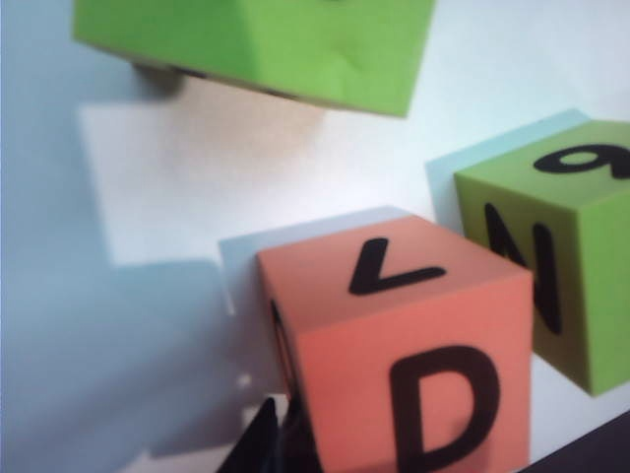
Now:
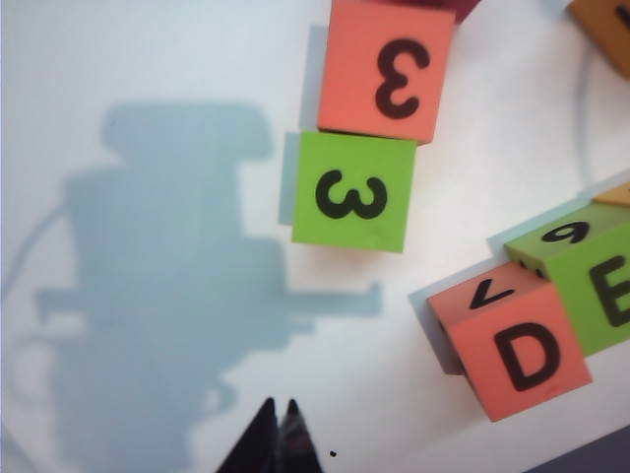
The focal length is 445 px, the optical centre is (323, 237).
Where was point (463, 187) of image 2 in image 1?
[470, 29]
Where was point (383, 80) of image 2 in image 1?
out of view
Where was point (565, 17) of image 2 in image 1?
out of view
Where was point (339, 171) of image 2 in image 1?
out of view
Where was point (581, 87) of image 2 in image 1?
out of view
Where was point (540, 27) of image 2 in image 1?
out of view
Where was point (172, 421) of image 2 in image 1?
out of view
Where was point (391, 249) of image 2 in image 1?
[376, 111]
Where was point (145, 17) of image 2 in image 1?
out of view
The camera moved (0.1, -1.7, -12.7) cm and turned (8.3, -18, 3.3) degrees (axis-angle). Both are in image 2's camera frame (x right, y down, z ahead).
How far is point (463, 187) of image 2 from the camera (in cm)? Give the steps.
Match in image 1: (470, 29)
Lens distortion: small
Without the rotation = (470, 29) rotated by (-8.3, 18, -3.3) degrees = (621, 64)
Disparity in x = 621 − 463 = 158 px
Pixels from centre = 621 − 323 = 298 px
Depth = (focal length × move right − pixels from centre × move ahead) ÷ disparity = (445 × 0.1 − 298 × (-12.7)) ÷ 158 = (44.5 − (-3784.6)) ÷ 158 = 3829.1 ÷ 158 = 24.2 cm
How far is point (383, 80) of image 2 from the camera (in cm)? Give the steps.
Match in image 1: out of view, so can't triangulate
Depth by eye ≈ 18.5 cm
